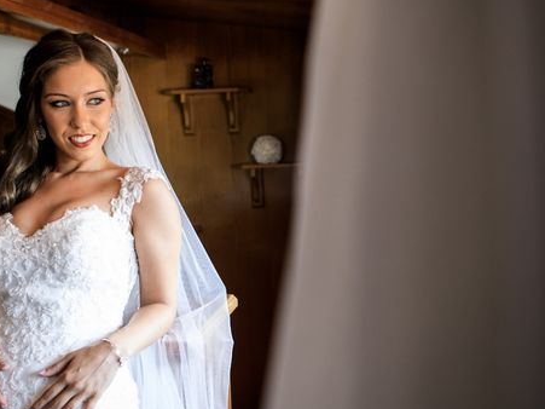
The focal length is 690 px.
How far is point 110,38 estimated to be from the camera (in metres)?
4.39

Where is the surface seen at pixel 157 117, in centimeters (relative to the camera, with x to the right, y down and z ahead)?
(-92, -69, 558)

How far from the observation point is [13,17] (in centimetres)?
397

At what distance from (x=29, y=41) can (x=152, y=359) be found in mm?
3584

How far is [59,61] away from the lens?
170 cm

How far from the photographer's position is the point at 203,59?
214 inches

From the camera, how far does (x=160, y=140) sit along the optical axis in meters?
5.57

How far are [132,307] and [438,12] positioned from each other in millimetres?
1541

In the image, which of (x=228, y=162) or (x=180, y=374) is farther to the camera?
(x=228, y=162)

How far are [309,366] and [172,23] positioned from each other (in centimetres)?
534

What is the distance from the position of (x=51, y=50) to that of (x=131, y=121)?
33 centimetres

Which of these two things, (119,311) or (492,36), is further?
(119,311)

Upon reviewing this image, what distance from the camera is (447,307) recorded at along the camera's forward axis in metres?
0.39

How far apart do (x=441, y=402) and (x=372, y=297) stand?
7 cm

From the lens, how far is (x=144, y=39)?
508 cm

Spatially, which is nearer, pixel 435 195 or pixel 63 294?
pixel 435 195

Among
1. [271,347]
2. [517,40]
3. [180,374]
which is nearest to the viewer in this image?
[517,40]

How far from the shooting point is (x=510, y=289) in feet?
1.24

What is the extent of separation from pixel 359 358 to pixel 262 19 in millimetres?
4801

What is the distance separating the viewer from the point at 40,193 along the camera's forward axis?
5.77 feet

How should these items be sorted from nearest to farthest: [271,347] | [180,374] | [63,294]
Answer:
[63,294], [180,374], [271,347]

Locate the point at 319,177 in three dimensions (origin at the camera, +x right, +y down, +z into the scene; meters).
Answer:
(0.03, -0.02, 0.43)

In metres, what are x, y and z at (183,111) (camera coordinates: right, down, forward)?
(-0.71, -0.73, 5.52)
